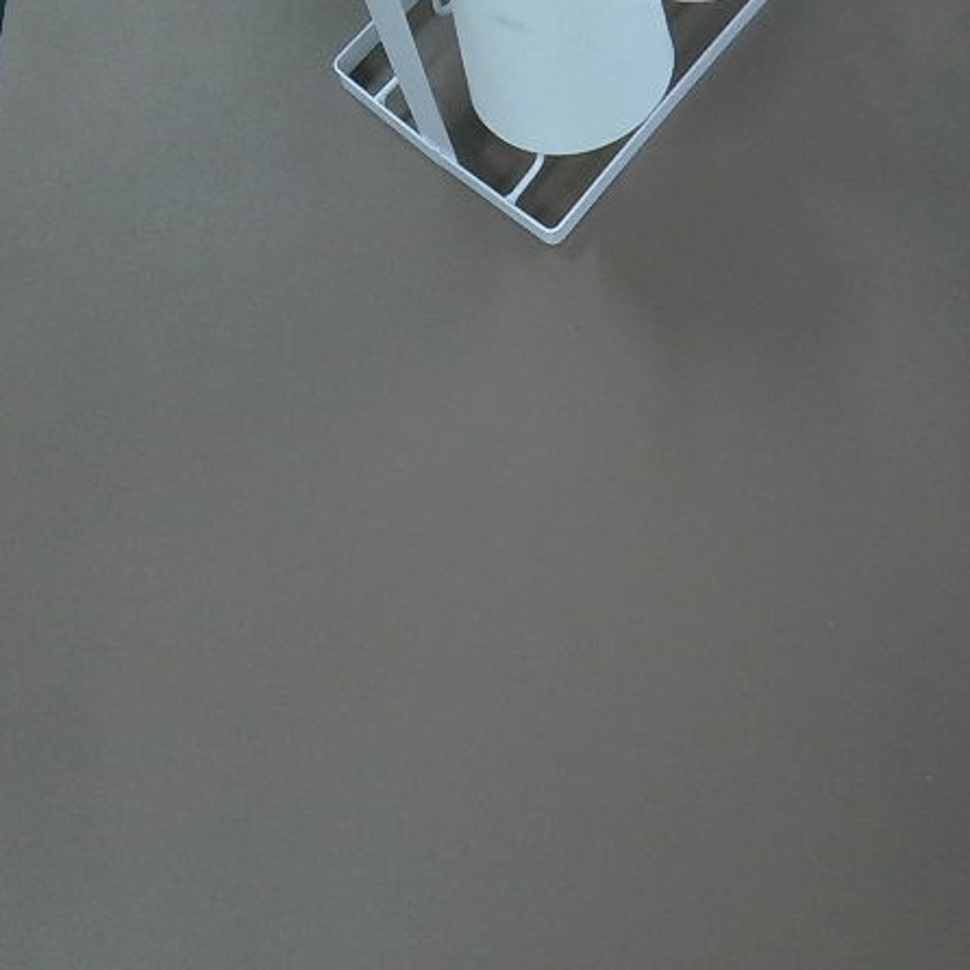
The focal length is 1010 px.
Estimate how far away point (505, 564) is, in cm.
41.9
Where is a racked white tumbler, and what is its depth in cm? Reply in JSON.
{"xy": [557, 7], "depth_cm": 30.6}
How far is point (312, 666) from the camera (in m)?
0.416
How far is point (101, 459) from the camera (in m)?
0.439
